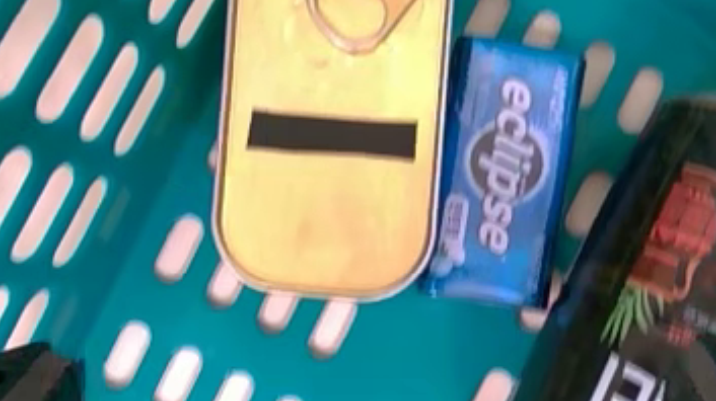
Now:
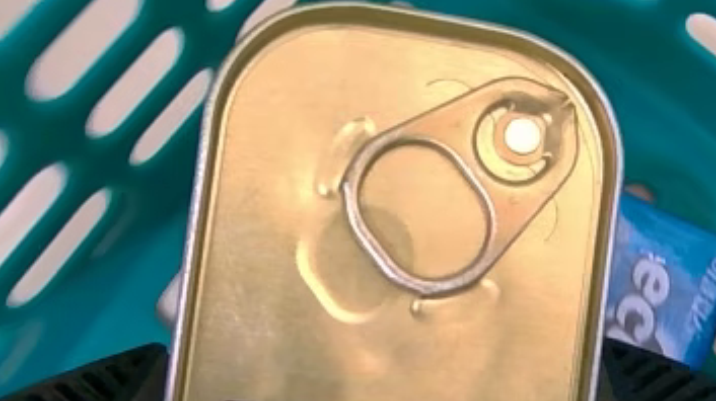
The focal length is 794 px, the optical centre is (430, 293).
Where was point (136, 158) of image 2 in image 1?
[180, 40]
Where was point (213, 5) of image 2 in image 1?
out of view
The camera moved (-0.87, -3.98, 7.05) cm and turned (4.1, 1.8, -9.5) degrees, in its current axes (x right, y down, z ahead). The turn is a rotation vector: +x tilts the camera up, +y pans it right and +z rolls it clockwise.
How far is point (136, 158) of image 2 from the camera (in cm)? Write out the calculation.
In image 1: (180, 40)
Lens distortion: small
With the camera's turn undone = (180, 40) rotated by (-4.1, -1.8, 9.5) degrees = (198, 60)
Shift in y = 60 − 158 = -98 px
Pixels from centre = 60 − 293 = -233 px
Depth = (focal length × move down − pixels from centre × move ahead) / shift = (794 × (-3.98) − (-233) × 7.05) / (-98) = (-3160.12 − (-1642.65)) / (-98) = -1517.47 / (-98) = 15.5 cm
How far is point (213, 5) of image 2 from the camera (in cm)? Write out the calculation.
In image 1: out of view, so can't triangulate
Depth by eye ≈ 13.9 cm
